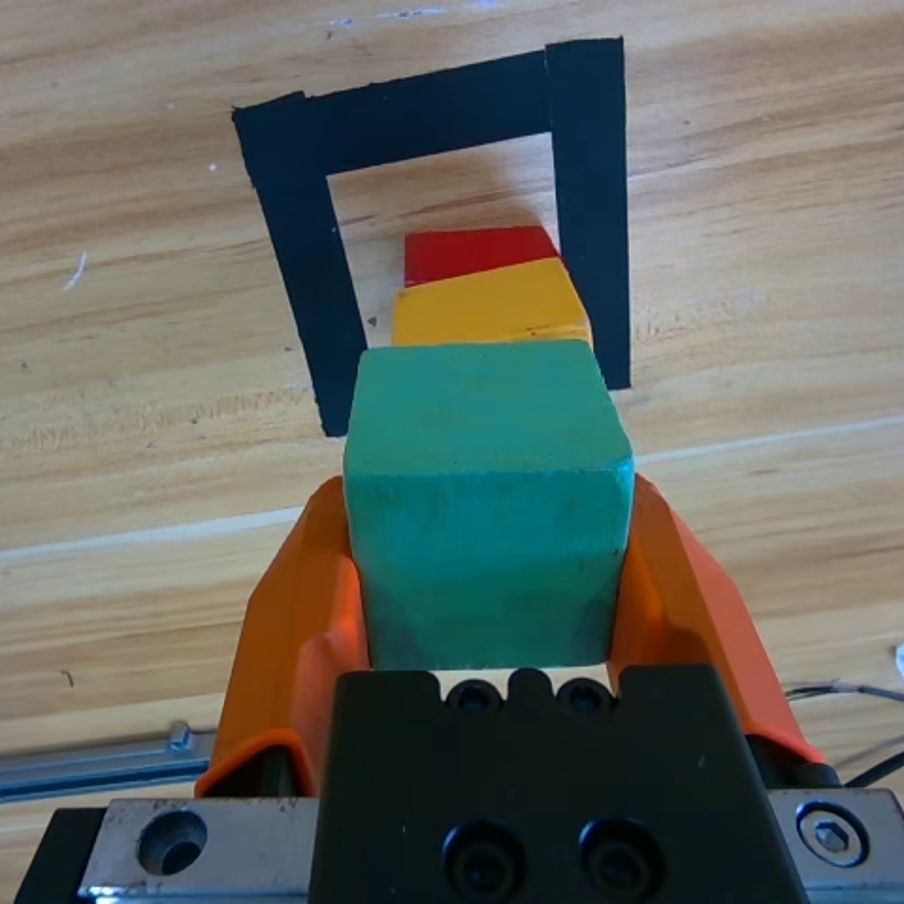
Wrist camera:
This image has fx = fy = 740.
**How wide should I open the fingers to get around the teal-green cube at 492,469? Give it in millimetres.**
41

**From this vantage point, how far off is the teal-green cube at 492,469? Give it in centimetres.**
10.4

